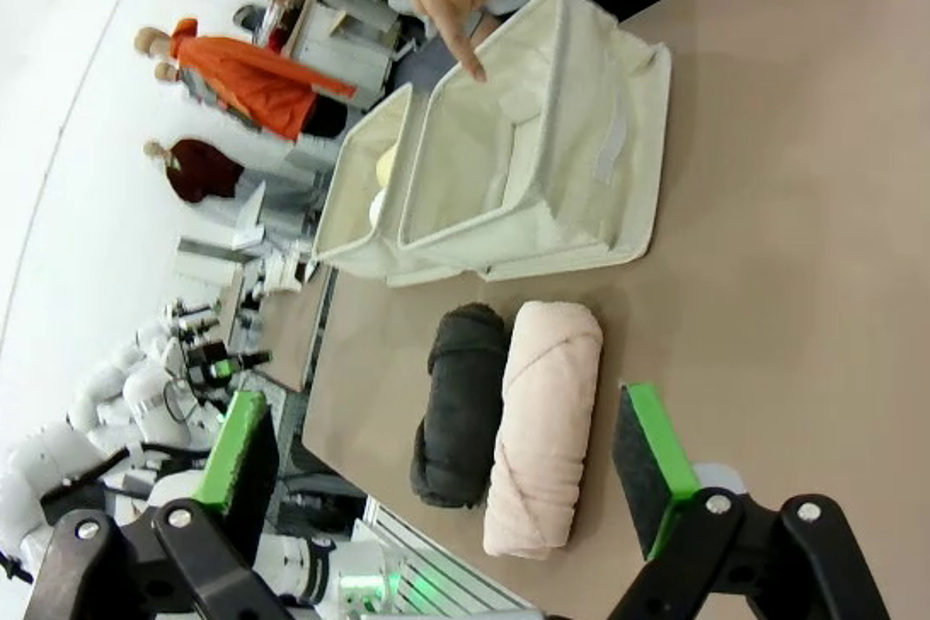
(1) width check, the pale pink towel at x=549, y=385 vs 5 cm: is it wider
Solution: yes
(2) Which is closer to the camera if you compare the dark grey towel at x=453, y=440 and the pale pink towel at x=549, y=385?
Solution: the pale pink towel
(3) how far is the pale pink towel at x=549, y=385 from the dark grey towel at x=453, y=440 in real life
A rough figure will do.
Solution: about 15 cm
